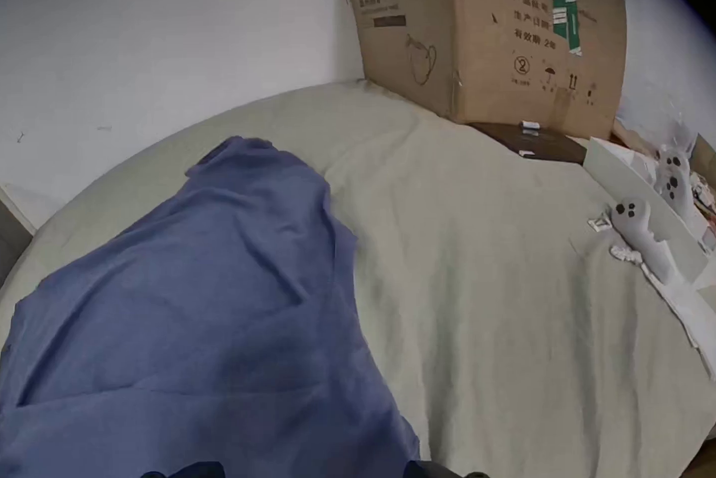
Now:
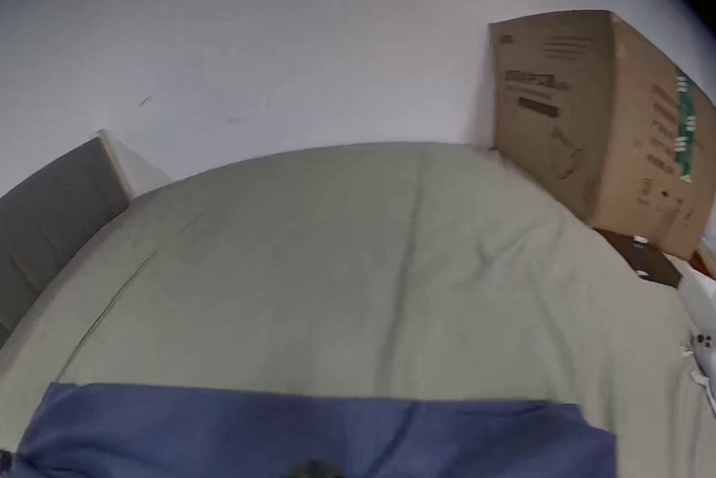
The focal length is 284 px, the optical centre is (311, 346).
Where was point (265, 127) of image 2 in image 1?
[132, 124]
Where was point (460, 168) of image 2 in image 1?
[313, 104]
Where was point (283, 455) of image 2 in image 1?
[95, 431]
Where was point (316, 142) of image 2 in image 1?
[184, 123]
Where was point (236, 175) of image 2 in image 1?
[110, 180]
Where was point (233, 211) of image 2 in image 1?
[97, 219]
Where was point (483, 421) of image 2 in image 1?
[253, 361]
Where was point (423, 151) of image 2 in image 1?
[282, 99]
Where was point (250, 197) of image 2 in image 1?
[113, 199]
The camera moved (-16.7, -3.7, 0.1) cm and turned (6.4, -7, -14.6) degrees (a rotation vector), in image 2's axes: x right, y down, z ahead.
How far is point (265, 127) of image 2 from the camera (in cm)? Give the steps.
Match in image 1: (132, 124)
Lens distortion: too large to triangulate
Depth by eye: about 81.1 cm
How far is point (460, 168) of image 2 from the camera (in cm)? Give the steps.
Match in image 1: (313, 104)
Lens distortion: too large to triangulate
Depth by eye: about 56.3 cm
